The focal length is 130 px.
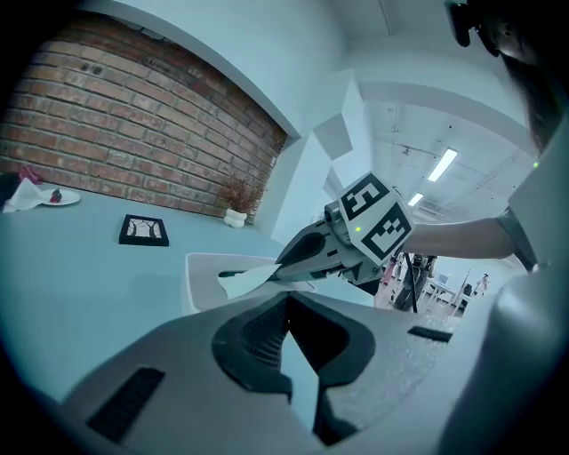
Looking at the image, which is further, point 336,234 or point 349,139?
point 349,139

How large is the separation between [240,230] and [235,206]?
12.5 cm

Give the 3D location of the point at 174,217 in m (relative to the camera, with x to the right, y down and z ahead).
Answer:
(-0.428, -0.035, 0.434)

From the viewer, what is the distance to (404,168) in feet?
8.05

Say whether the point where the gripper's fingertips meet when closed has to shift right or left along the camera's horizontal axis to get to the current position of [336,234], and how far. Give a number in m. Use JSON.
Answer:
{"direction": "right", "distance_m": 0.060}

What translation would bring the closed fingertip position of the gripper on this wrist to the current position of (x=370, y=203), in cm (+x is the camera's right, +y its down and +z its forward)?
(8.1, -7.8, 1.6)

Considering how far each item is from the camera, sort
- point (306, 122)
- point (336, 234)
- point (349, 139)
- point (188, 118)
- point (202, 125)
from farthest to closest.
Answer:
point (349, 139)
point (306, 122)
point (202, 125)
point (188, 118)
point (336, 234)

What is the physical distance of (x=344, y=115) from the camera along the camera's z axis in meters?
0.68

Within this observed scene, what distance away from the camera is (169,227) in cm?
34.5

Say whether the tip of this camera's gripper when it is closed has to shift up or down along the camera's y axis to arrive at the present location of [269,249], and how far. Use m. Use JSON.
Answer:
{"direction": "down", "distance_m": 0.046}

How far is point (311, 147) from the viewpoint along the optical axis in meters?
0.82

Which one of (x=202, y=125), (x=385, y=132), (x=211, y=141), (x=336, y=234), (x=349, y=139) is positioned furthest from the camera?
(x=385, y=132)

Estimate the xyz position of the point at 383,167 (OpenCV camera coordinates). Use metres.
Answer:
(2.543, -1.530, 2.875)

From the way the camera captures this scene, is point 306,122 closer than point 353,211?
No

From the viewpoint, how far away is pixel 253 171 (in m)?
0.79

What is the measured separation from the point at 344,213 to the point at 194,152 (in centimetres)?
68.4

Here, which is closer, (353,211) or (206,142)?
(353,211)

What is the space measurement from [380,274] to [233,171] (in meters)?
0.78

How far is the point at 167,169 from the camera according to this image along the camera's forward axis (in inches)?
17.44

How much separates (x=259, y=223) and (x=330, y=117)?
830mm

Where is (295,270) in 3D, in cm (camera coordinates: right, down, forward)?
(1.4, 6.2, 18.1)

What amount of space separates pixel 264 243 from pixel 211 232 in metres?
0.25

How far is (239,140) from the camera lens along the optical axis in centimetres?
64.4

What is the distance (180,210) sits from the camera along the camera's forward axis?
549 millimetres

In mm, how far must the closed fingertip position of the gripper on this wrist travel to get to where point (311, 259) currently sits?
75

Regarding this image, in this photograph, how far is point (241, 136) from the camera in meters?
0.64

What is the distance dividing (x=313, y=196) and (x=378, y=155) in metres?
2.90
